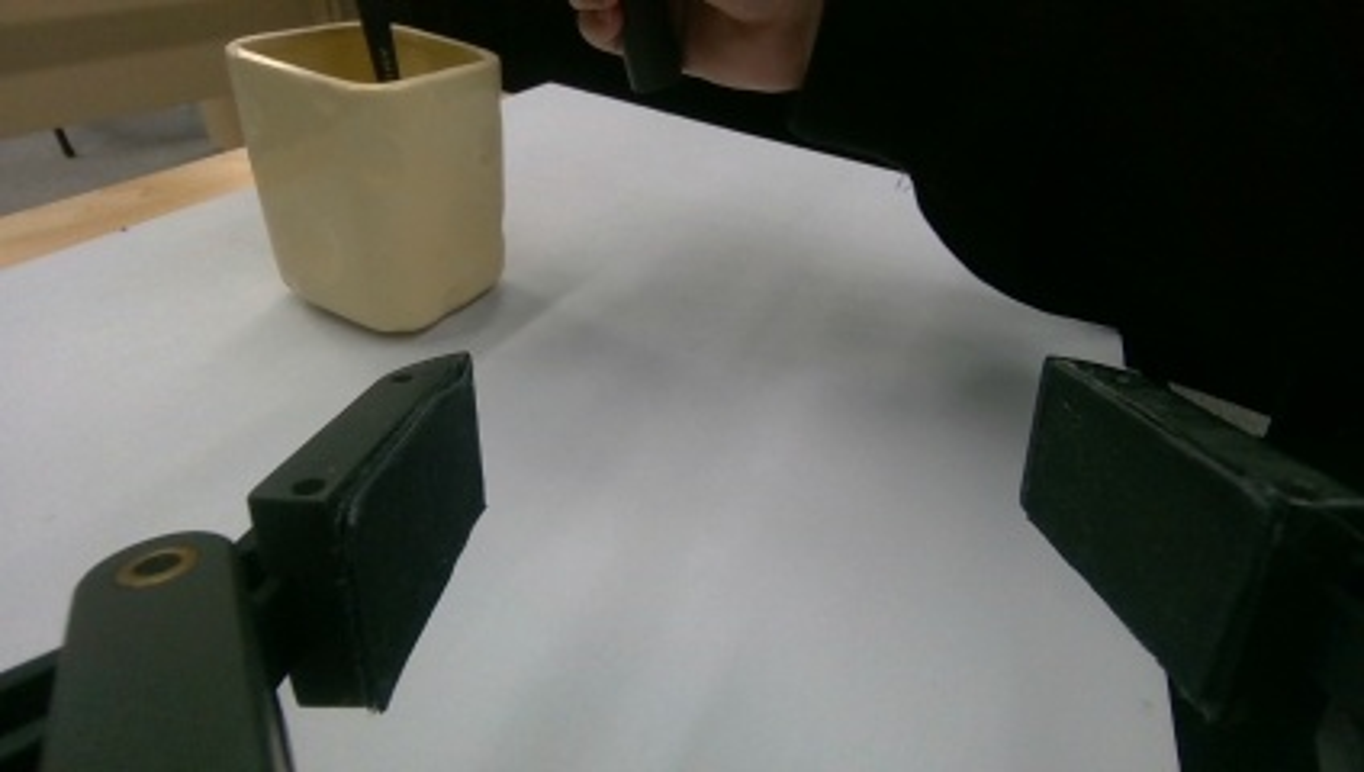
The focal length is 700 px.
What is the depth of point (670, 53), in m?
0.30
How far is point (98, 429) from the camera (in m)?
0.25
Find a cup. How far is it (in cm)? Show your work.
Pixel: (377, 152)
Edge pixels: (259, 180), (500, 173)
Size in pixels = sqrt((500 - 259)**2 + (180 - 173)**2) = 241 px
Physical size ~ 9.6 cm
Depth = focal length * physical size / size in pixels = 700 * 9.6 / 241 = 27.9 cm
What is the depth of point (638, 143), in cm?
54.1
